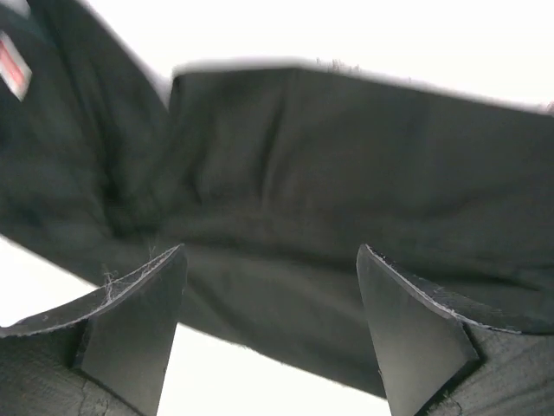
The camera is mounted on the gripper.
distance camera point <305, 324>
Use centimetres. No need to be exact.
Roughly 27 cm from the viewpoint.
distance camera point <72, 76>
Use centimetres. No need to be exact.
Roughly 29 cm from the viewpoint.
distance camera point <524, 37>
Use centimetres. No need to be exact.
Roughly 20 cm from the viewpoint.
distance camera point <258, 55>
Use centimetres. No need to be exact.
Roughly 25 cm from the viewpoint.
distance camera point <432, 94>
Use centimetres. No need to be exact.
Roughly 22 cm from the viewpoint.
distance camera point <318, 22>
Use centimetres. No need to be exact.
Roughly 23 cm from the viewpoint.
